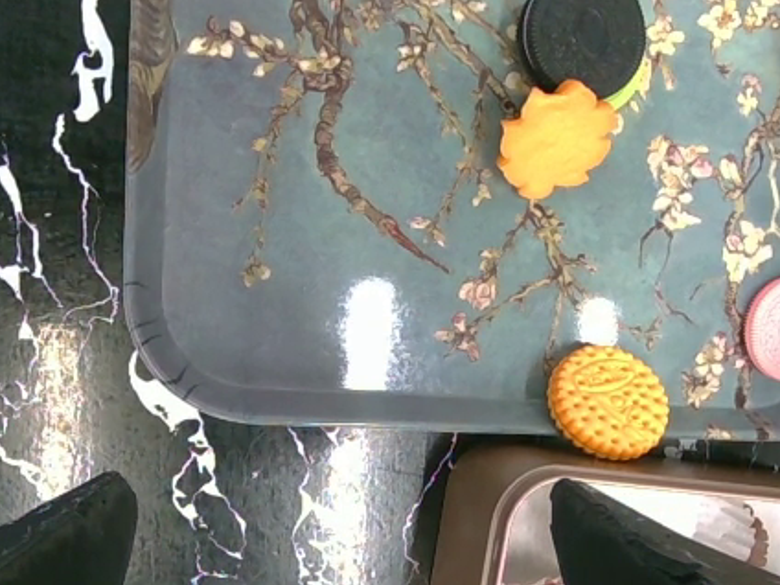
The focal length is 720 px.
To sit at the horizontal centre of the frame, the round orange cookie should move left.
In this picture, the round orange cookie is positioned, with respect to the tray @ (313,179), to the right.
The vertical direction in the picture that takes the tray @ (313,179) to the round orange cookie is down.
